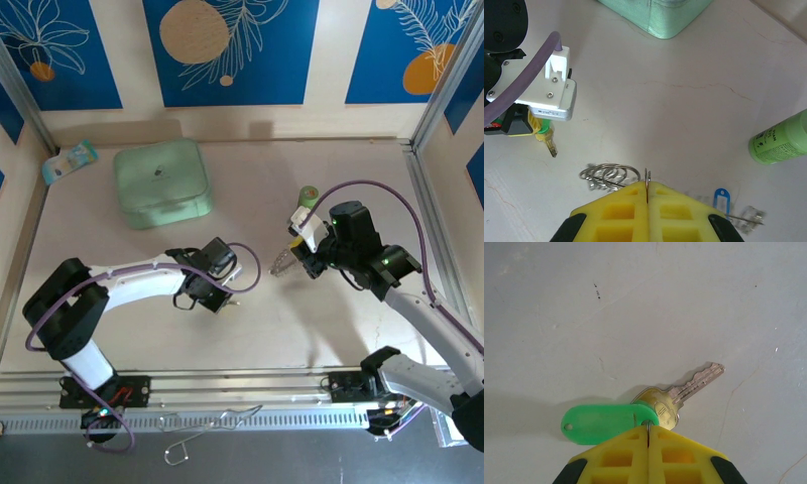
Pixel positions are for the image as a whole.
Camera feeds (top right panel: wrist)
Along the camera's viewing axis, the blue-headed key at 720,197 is 11.2 inches out.
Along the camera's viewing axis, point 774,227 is 11.0 inches out.
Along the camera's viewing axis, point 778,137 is 10.1 inches out.
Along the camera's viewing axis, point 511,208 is 10.1 inches out.
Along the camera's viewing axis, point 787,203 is 11.5 inches out.
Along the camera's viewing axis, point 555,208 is 10.3 inches out.
